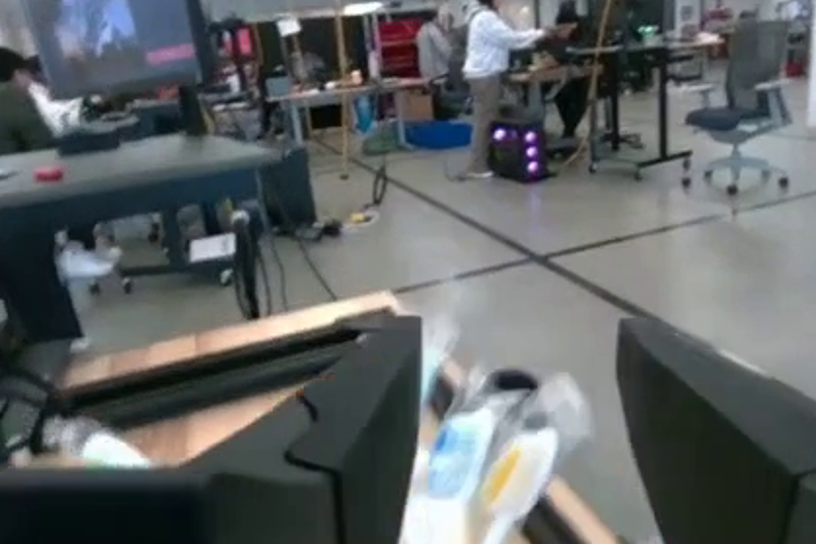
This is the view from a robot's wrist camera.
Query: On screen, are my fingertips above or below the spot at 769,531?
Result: The fingertips appear above the spot at 769,531 in the image.
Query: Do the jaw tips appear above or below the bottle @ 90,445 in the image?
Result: The jaw tips appear above the bottle @ 90,445 in the image.
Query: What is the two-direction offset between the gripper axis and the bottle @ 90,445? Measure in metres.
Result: You'd move 0.153 metres to the left and 0.105 metres down.
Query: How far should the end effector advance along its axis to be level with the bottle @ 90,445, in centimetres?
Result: Looks like 10.0 centimetres.
